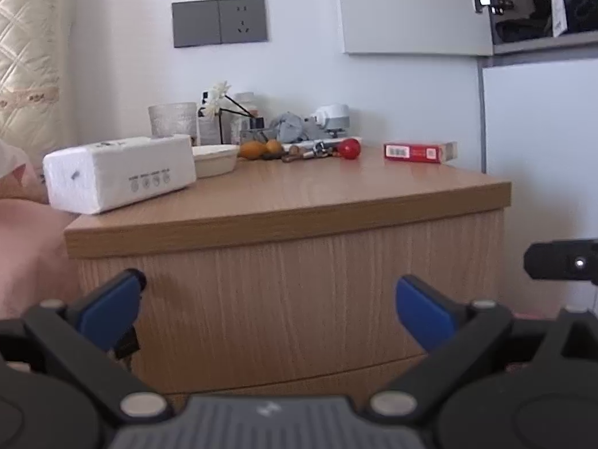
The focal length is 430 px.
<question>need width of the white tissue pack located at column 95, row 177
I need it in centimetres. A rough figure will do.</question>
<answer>6 cm.</answer>
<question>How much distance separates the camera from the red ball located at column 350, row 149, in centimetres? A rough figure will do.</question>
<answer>58 cm.</answer>
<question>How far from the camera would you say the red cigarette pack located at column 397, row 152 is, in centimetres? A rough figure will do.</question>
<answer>53 cm.</answer>
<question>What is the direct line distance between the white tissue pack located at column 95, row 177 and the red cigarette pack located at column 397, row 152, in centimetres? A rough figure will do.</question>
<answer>37 cm.</answer>
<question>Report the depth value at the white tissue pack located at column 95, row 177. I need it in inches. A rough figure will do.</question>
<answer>13 in.</answer>
